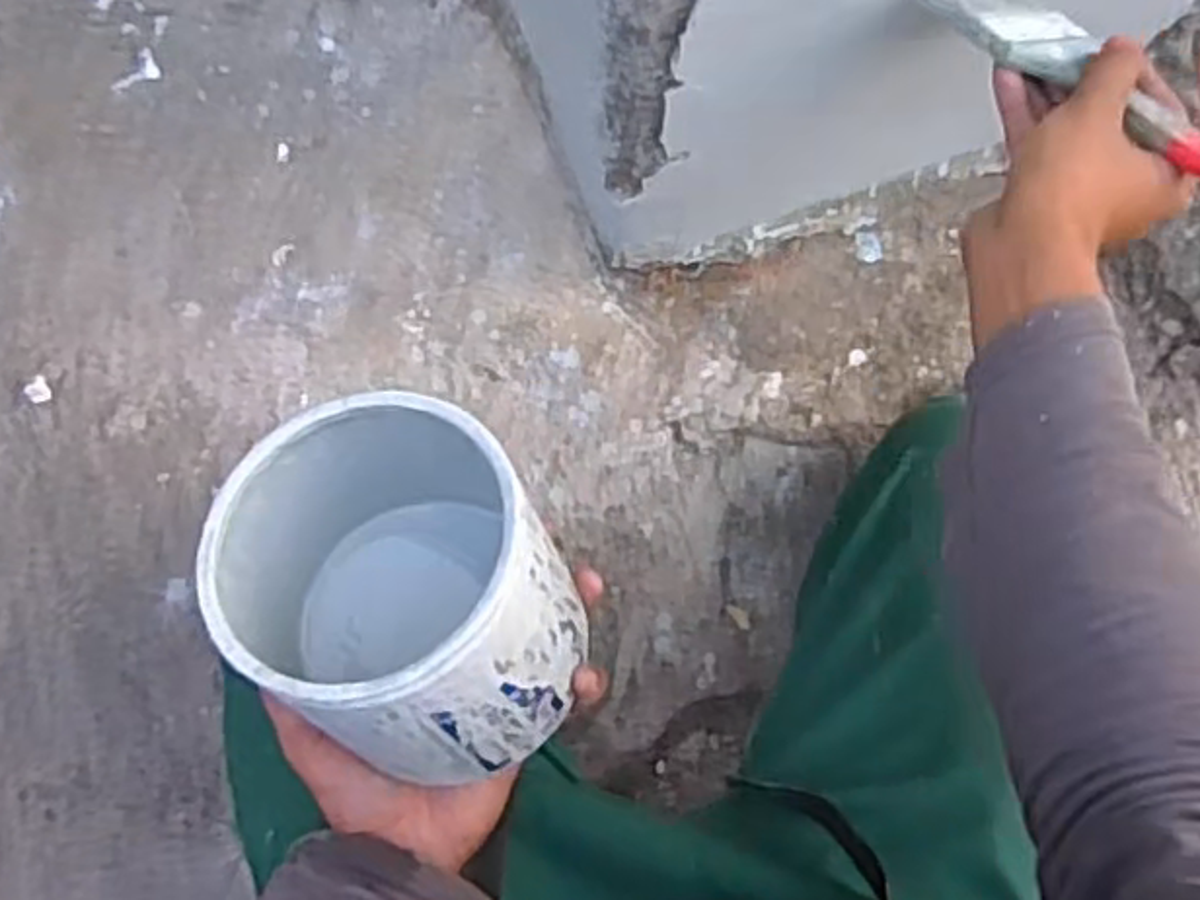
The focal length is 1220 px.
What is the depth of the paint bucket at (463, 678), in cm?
51.5
